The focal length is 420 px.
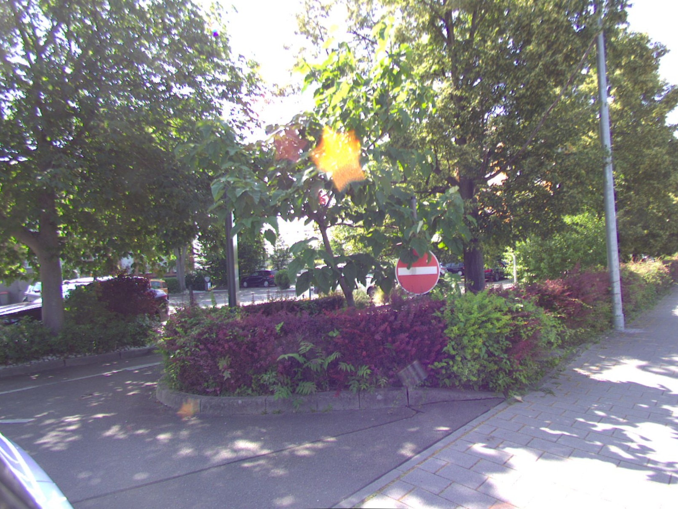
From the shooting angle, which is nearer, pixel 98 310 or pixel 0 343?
pixel 0 343

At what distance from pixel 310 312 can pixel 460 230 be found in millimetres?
3488

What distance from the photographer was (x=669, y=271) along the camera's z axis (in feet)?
41.2

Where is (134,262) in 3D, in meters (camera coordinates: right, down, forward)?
(-5.28, 0.21, 11.22)

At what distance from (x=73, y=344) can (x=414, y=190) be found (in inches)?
307

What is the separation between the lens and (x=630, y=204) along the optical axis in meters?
15.4

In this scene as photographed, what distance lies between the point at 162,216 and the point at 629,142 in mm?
16668

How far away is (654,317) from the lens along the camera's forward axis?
798 centimetres

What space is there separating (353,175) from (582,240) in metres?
11.3

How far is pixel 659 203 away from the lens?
53.3 ft

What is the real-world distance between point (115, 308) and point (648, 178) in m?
19.4

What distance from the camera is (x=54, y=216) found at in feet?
31.5

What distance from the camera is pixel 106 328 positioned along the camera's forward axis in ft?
32.8

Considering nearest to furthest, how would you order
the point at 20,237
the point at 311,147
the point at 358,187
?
the point at 358,187 → the point at 311,147 → the point at 20,237

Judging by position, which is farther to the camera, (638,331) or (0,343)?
(0,343)

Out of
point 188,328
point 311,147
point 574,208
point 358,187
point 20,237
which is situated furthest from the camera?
point 188,328

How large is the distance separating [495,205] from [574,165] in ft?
4.90

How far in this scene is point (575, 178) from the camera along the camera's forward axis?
292 inches

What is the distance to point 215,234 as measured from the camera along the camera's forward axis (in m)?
9.59

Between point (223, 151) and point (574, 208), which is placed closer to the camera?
point (223, 151)

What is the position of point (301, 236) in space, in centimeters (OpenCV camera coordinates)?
(-43, -20, 494)

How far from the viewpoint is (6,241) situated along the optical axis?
416 inches

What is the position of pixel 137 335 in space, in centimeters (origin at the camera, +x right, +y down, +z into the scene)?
(-482, 188, 1036)
